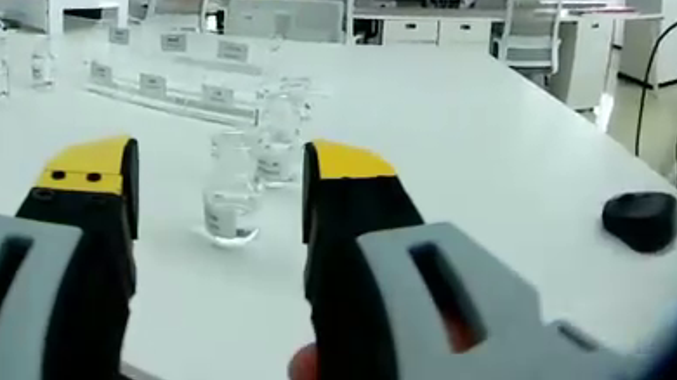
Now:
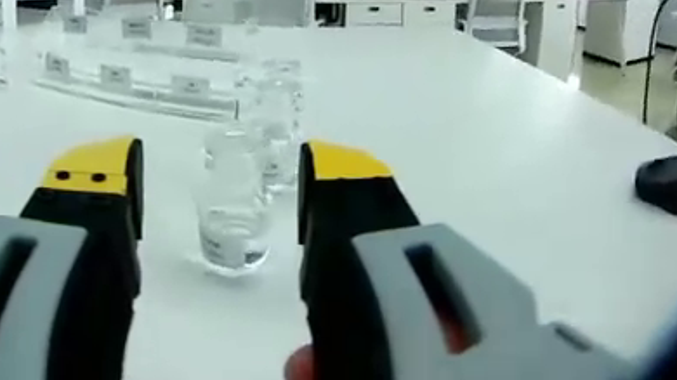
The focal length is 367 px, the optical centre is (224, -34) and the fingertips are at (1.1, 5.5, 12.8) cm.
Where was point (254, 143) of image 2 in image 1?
[251, 140]
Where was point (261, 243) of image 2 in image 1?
[252, 222]
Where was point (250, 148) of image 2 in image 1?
[247, 143]
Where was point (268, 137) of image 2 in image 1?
[272, 141]
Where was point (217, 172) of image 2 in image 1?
[220, 162]
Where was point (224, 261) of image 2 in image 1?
[222, 233]
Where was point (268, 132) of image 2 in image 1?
[274, 137]
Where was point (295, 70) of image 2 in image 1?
[307, 85]
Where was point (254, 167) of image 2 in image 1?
[249, 159]
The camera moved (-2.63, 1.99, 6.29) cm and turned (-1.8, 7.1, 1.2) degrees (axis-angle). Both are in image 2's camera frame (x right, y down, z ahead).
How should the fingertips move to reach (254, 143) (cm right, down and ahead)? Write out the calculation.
Same point in image 1: (251, 140)
Lens distortion: noticeable, but triangulation still works here
With the camera's turn undone = (251, 140) rotated by (1.8, -7.1, -1.2) degrees = (209, 126)
Shift in x = 209 - 254 = -45 px
Pixels from centre = 209 - 224 = -15 px
Depth = (focal length * move right - pixels from centre * move ahead) / shift = (367 * (-2.63) - (-15) * 6.29) / (-45) = (-965.21 - (-94.35)) / (-45) = -870.86 / (-45) = 19.4 cm
Right of the camera ~ 1.7 cm
Down from the camera ~ 10.2 cm
Offset = (right, down, depth) - fingertips = (1.7, 10.2, 19.4) - (1.1, 5.5, 12.8) = (0.6, 4.7, 6.6) cm
Between the fingers? no
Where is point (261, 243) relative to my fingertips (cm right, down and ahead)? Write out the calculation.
Same point in image 1: (252, 222)
Lens distortion: noticeable, but triangulation still works here
With the camera's turn undone = (252, 222) rotated by (1.8, -7.1, -1.2) degrees = (211, 204)
Shift in x = 211 - 261 = -50 px
Pixels from centre = 211 - 224 = -13 px
Depth = (focal length * move right - pixels from centre * move ahead) / shift = (367 * (-2.63) - (-13) * 6.29) / (-50) = (-965.21 - (-81.77)) / (-50) = -883.44 / (-50) = 17.7 cm
Right of the camera ~ 2.2 cm
Down from the camera ~ 17.1 cm
Offset = (right, down, depth) - fingertips = (2.2, 17.1, 17.7) - (1.1, 5.5, 12.8) = (1.1, 11.6, 4.9) cm
Between the fingers? no
